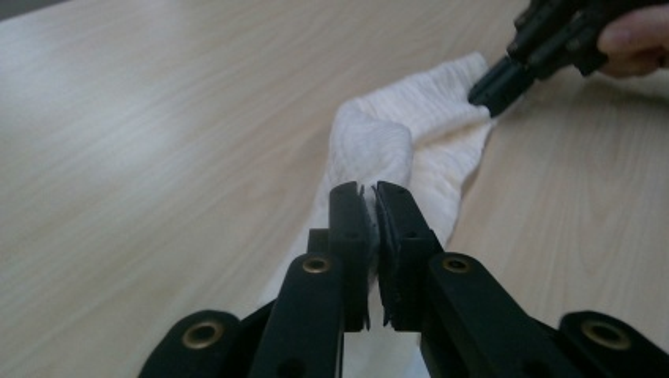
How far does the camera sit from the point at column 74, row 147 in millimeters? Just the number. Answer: 227
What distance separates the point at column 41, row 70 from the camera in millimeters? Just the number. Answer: 284
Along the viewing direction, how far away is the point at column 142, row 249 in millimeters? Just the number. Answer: 181
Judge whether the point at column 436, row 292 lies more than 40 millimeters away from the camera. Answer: yes
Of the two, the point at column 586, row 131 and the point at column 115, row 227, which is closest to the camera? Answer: point at column 115, row 227
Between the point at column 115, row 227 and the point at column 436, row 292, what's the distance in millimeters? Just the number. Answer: 188
